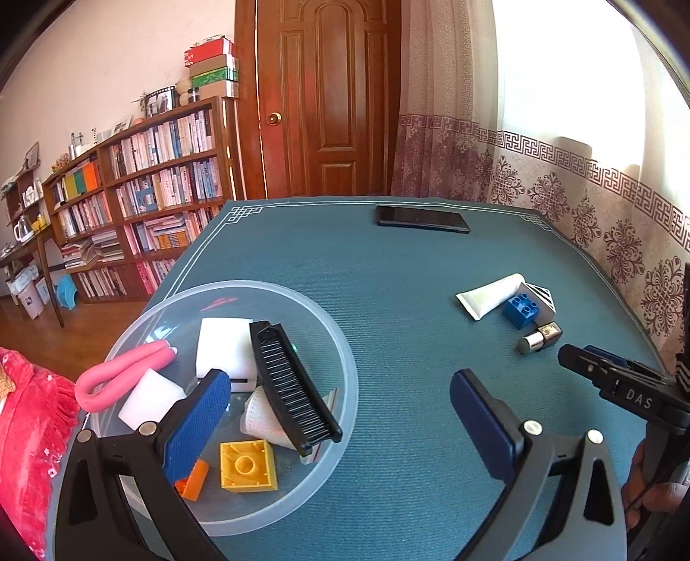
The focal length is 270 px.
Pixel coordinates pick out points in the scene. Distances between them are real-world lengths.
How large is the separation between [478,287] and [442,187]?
0.625 metres

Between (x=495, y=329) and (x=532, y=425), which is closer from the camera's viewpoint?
(x=532, y=425)

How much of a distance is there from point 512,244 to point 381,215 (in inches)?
9.50

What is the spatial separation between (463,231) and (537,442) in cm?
42.1

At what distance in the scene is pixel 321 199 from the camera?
53.1 cm

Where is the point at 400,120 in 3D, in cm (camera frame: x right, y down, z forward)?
(24.1, -69.2, 87.0)

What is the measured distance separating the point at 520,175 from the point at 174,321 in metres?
0.755

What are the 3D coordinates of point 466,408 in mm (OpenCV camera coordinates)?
(49, 44, 87)

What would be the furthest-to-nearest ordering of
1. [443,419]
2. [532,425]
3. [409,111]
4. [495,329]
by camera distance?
[409,111], [495,329], [443,419], [532,425]

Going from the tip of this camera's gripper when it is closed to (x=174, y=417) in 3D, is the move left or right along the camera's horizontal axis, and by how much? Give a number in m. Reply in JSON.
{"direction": "left", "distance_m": 0.055}

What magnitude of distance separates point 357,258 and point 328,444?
25.7 centimetres

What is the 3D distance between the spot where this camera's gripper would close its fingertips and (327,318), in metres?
0.087

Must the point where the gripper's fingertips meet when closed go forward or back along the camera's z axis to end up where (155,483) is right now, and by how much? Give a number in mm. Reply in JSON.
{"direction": "back", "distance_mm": 90}

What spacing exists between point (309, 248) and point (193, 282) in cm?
17.0

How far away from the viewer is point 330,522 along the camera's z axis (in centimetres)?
12.0

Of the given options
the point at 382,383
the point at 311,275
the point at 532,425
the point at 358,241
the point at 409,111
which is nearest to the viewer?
the point at 532,425

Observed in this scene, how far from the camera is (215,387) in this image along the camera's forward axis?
3.66 inches

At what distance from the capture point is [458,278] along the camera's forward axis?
314 mm

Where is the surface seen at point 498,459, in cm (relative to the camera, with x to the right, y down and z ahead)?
(4.9, 5.1, 6.0)

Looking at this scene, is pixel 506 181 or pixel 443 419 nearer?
pixel 443 419

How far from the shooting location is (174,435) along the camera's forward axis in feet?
0.201

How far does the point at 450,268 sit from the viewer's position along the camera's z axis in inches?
13.04

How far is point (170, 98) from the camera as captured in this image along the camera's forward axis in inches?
34.20

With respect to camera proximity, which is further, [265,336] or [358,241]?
[358,241]

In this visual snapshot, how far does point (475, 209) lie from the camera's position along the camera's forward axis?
50.6 centimetres

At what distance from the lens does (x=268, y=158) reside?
1199 mm

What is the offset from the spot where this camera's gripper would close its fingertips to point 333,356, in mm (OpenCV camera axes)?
(-5, 10, 61)
